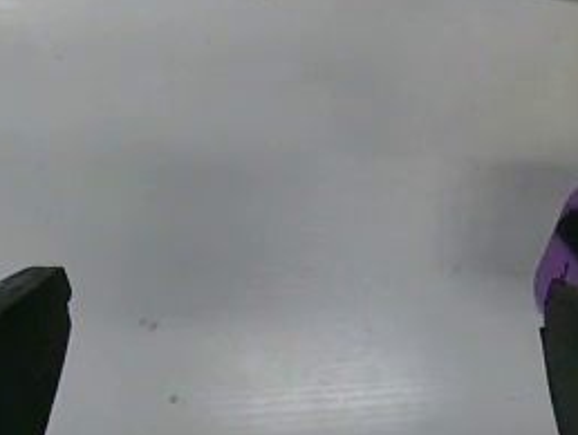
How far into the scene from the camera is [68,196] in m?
0.391

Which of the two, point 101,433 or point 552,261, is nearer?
point 552,261

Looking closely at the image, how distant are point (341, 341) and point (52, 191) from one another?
163 millimetres

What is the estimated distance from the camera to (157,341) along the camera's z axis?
16.46 inches

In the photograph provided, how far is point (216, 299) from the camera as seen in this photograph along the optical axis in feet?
1.390

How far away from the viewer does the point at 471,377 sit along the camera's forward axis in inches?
19.05

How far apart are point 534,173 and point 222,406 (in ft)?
0.677

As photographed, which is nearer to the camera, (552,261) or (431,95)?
(552,261)

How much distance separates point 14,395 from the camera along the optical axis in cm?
13.0

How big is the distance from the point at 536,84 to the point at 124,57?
0.717 ft

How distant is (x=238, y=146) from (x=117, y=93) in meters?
0.061

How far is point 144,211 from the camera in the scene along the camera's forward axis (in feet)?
1.326

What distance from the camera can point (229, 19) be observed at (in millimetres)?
401

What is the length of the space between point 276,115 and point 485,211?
0.130 m

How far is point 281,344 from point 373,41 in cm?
15.6

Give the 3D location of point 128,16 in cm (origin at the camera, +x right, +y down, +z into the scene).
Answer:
(-6.9, -8.8, 38.6)

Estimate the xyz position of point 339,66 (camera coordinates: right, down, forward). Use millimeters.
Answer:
(25, -73, 424)

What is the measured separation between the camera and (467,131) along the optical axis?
0.455m

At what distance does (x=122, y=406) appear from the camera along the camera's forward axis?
0.418 m

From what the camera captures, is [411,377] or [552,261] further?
[411,377]

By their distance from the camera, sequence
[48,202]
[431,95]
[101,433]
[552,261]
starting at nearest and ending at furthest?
[552,261] < [48,202] < [101,433] < [431,95]

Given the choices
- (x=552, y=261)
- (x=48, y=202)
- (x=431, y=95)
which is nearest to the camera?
(x=552, y=261)

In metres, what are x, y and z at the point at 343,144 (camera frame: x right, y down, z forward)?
(0.027, -0.036, 0.432)
